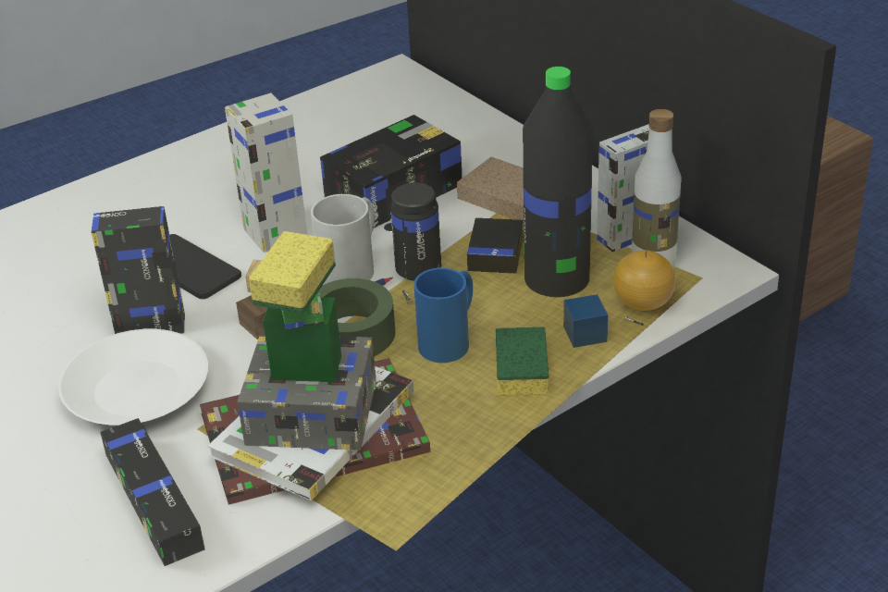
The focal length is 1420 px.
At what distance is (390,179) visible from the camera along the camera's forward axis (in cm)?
201.3

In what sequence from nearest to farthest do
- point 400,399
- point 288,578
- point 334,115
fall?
point 400,399, point 334,115, point 288,578

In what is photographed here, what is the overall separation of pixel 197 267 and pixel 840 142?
146.3cm

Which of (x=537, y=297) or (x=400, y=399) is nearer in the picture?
(x=400, y=399)

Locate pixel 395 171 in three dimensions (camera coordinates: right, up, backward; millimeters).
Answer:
(-69, 176, -2012)

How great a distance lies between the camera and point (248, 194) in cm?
196.6

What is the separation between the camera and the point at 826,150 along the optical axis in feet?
9.268

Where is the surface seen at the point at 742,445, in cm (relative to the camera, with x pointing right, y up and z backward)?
(45.5, -22.8, -216.7)

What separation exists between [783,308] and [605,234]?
267 millimetres

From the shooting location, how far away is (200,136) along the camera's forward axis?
226.6 cm

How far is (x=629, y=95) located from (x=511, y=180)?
209 mm

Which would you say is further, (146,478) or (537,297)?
(537,297)

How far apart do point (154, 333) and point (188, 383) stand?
0.103 m

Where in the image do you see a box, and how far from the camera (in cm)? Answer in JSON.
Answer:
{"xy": [495, 245], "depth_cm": 193.5}

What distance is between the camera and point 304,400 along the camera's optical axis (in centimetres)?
158.6

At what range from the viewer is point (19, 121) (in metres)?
3.867

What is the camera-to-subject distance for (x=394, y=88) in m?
2.365

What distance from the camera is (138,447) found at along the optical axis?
5.344 feet
